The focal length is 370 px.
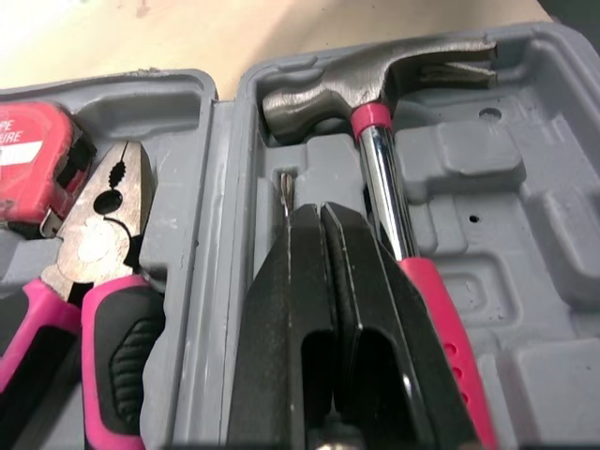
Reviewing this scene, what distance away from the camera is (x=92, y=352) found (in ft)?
0.299

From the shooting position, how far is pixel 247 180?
11.3cm

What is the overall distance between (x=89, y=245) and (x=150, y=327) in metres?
0.035

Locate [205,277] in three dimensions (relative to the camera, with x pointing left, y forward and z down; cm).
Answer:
(2.6, 9.9, 1.4)

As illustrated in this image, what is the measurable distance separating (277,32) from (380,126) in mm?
120

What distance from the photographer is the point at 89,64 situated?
0.221m

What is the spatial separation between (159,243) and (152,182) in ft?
0.105

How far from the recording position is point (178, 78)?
0.145 m

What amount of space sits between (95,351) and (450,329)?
8.6 cm

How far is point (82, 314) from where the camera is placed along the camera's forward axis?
97 mm

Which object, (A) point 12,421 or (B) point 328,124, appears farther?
(B) point 328,124

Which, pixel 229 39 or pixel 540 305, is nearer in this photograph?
pixel 540 305

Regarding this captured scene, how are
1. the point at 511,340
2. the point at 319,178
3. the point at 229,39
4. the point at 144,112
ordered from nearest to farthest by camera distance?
the point at 511,340 → the point at 319,178 → the point at 144,112 → the point at 229,39

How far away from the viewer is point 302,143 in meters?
0.135

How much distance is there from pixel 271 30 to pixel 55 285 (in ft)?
0.553

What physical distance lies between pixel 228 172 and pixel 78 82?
87mm

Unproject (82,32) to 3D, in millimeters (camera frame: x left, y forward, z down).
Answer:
(150, 249, -132)

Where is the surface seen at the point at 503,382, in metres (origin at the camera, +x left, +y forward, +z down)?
(-0.045, 0.081, 0.035)

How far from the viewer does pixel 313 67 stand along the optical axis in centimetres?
13.6

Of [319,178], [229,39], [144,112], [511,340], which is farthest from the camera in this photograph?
[229,39]

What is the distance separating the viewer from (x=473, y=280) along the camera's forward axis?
0.323 feet

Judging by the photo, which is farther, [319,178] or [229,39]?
[229,39]

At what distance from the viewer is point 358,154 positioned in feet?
0.392
